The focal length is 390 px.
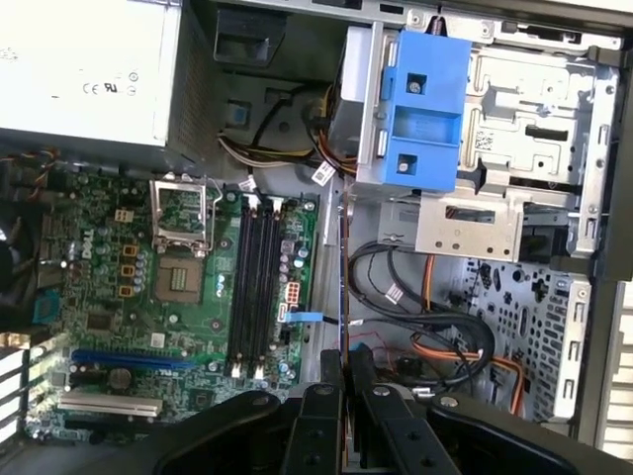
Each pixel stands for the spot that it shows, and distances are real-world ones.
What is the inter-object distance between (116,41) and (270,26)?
0.275 feet

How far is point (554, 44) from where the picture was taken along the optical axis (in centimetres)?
21.6

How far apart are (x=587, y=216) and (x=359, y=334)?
219 mm

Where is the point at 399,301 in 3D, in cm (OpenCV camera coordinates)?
(7.8, 5.7, 37.4)

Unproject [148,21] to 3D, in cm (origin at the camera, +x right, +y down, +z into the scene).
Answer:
(-9.1, -11.9, 21.0)

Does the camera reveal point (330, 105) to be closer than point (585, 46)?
No

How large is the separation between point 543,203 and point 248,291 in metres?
0.24

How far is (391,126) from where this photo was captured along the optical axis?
20.8 centimetres

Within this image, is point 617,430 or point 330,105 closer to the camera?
point 617,430

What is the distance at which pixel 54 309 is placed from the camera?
34.7 centimetres

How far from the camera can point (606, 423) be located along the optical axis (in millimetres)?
226

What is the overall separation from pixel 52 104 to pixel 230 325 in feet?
0.72

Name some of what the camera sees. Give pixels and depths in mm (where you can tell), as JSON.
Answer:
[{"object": "ram", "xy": [344, 288]}, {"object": "chip socket", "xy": [178, 280], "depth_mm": 357}]

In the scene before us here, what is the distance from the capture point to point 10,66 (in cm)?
20.6

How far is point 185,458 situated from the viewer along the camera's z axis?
0.08 metres

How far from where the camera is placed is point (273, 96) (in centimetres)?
36.5

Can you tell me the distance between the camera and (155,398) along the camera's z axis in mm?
361

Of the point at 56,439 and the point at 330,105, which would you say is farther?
the point at 56,439
